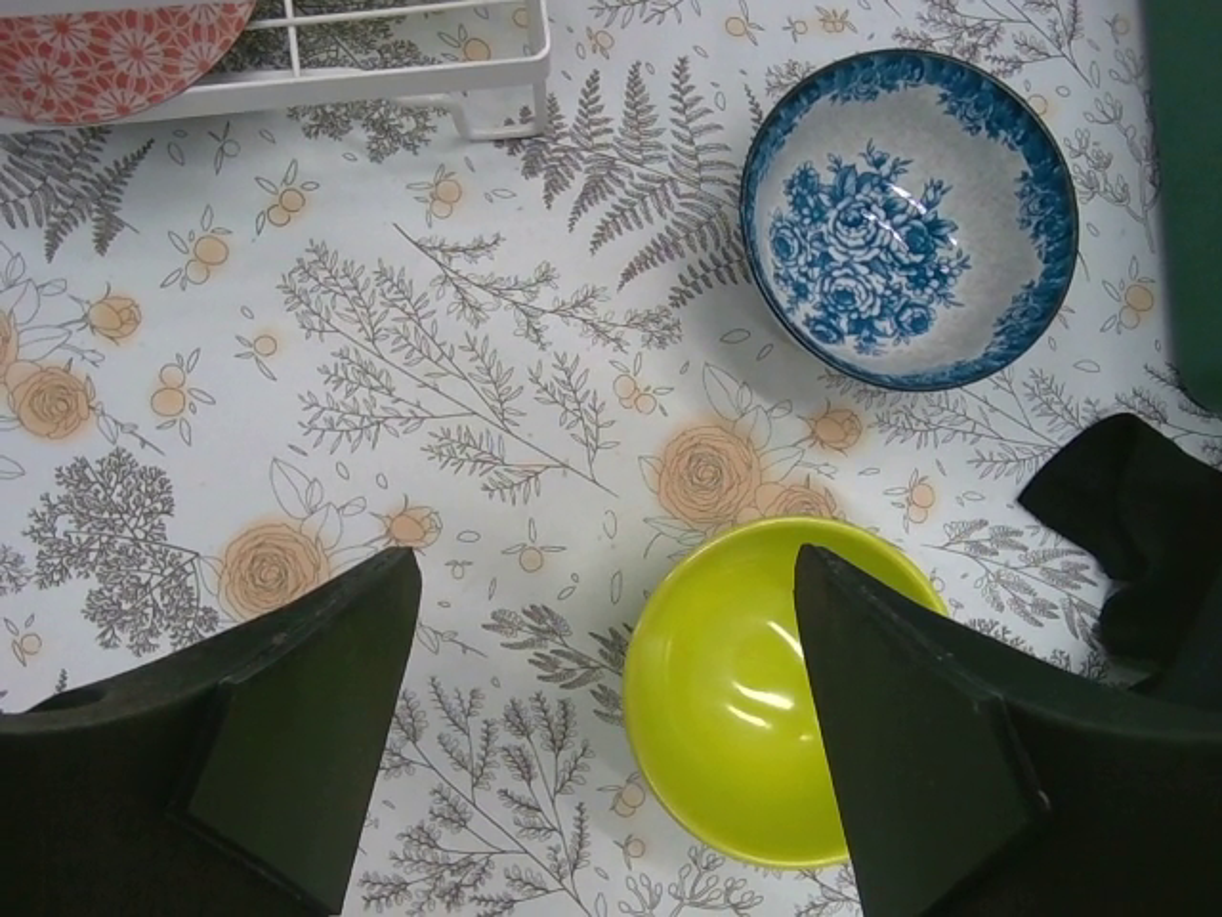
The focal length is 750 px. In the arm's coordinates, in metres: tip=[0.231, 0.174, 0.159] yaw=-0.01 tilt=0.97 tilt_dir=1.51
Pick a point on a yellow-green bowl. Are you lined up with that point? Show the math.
Yellow-green bowl: pixel (718, 707)
Spot straight below the gripper: (583, 552)
Offset right in the image ≈ 0.049 m
Offset up in the image ≈ -0.056 m
Image right, in the arm's axes = (cos(yaw), sin(yaw)) = (cos(-0.01), sin(-0.01)) = (1.000, -0.010)
Image up, in the arm's axes = (-sin(yaw), cos(yaw)) = (0.010, 1.000)
Move = offset right × image right + offset up × image up = 0.049 × (1.000, -0.010) + (-0.056) × (0.010, 1.000) = (0.048, -0.056) m
Goal = tip + move = (0.231, 0.174) + (0.048, -0.056) = (0.279, 0.118) m
Length of the move = √(0.048² + (-0.056)²) = 0.074 m
Lined up (within 0.02 m)? 0.074 ≥ 0.02, so no
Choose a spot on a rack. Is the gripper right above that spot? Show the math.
Rack: pixel (434, 85)
Spot straight below the gripper: (583, 552)
Offset right in the image ≈ -0.054 m
Offset up in the image ≈ 0.155 m
Image right, in the arm's axes = (cos(yaw), sin(yaw)) = (cos(-0.01), sin(-0.01)) = (1.000, -0.010)
Image up, in the arm's axes = (-sin(yaw), cos(yaw)) = (0.010, 1.000)
Move = offset right × image right + offset up × image up = -0.054 × (1.000, -0.010) + 0.155 × (0.010, 1.000) = (-0.052, 0.156) m
Goal = tip + move = (0.231, 0.174) + (-0.052, 0.156) = (0.179, 0.330) m
Length of the move = √((-0.052)² + 0.156²) = 0.164 m
Lined up (within 0.02 m)? 0.164 ≥ 0.02, so no
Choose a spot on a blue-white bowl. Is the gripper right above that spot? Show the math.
Blue-white bowl: pixel (909, 209)
Spot straight below the gripper: (583, 552)
Offset right in the image ≈ 0.128 m
Offset up in the image ≈ 0.136 m
Image right, in the arm's axes = (cos(yaw), sin(yaw)) = (cos(-0.01), sin(-0.01)) = (1.000, -0.010)
Image up, in the arm's axes = (-sin(yaw), cos(yaw)) = (0.010, 1.000)
Move = offset right × image right + offset up × image up = 0.128 × (1.000, -0.010) + 0.136 × (0.010, 1.000) = (0.129, 0.135) m
Goal = tip + move = (0.231, 0.174) + (0.129, 0.135) = (0.360, 0.309) m
Length of the move = √(0.129² + 0.135²) = 0.187 m
Lined up (within 0.02 m)? 0.187 ≥ 0.02, so no
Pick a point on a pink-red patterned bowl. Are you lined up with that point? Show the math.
Pink-red patterned bowl: pixel (73, 67)
Spot straight below the gripper: (583, 552)
Offset right in the image ≈ -0.151 m
Offset up in the image ≈ 0.139 m
Image right, in the arm's axes = (cos(yaw), sin(yaw)) = (cos(-0.01), sin(-0.01)) = (1.000, -0.010)
Image up, in the arm's axes = (-sin(yaw), cos(yaw)) = (0.010, 1.000)
Move = offset right × image right + offset up × image up = -0.151 × (1.000, -0.010) + 0.139 × (0.010, 1.000) = (-0.150, 0.141) m
Goal = tip + move = (0.231, 0.174) + (-0.150, 0.141) = (0.081, 0.315) m
Length of the move = √((-0.150)² + 0.141²) = 0.206 m
Lined up (within 0.02 m)? 0.206 ≥ 0.02, so no
